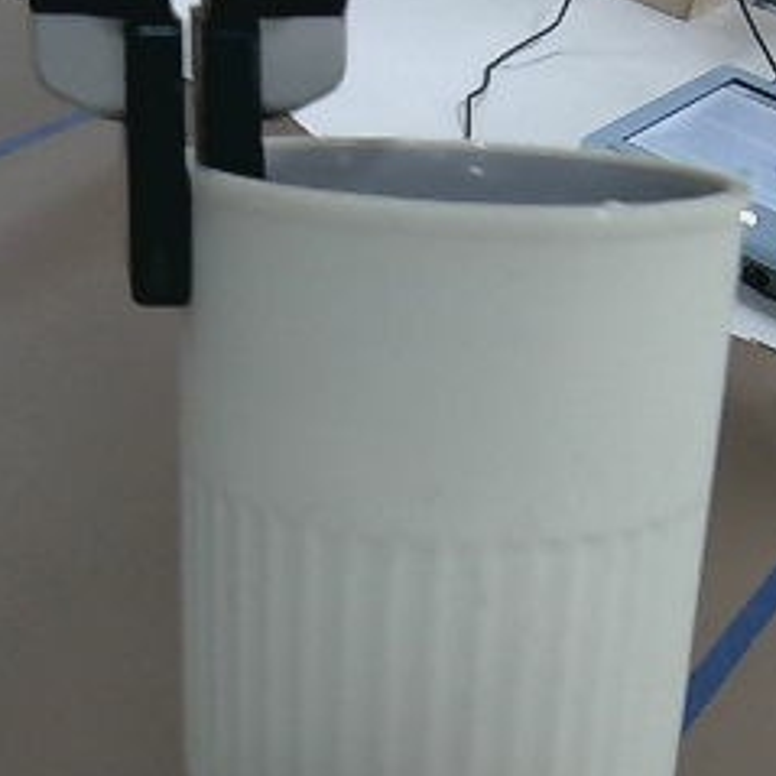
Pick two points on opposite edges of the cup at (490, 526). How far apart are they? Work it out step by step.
True size ≈ 8.8 cm
Endpoints: (183, 502), (701, 543)
Apparent size = √((701 − 183)² + (543 − 502)²) = 520 px
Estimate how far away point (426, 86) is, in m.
1.067
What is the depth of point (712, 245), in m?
0.230
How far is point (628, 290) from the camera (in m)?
0.222
